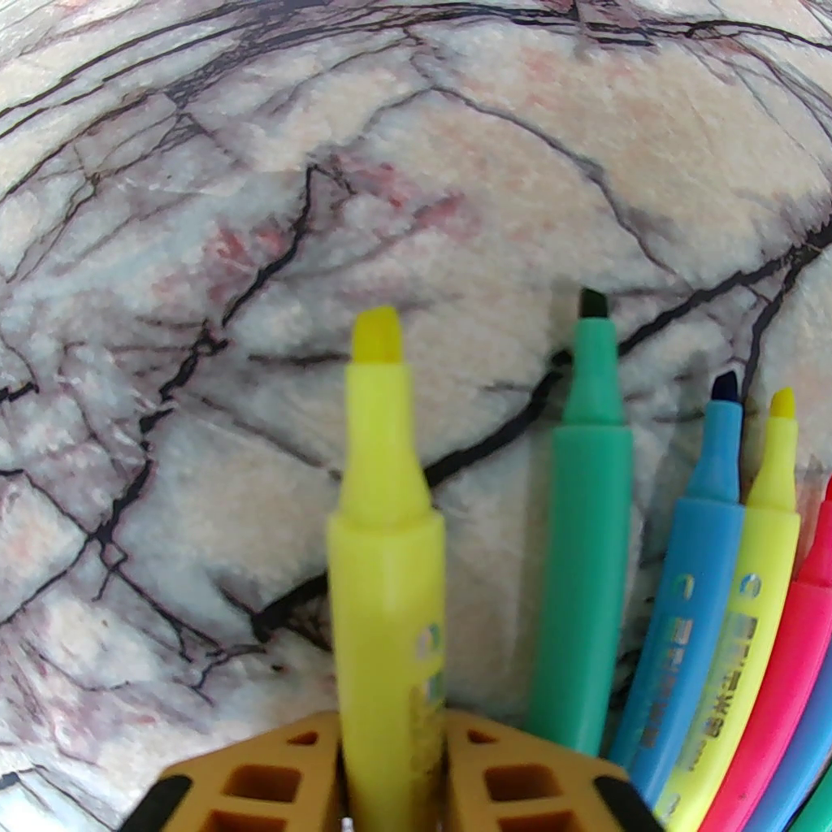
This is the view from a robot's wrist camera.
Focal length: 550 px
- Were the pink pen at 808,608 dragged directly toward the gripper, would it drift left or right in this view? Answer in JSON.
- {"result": "left"}
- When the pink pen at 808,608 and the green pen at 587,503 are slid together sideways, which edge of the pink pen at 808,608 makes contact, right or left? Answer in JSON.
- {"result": "left"}
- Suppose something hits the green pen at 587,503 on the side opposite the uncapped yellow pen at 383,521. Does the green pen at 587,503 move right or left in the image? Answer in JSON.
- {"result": "left"}
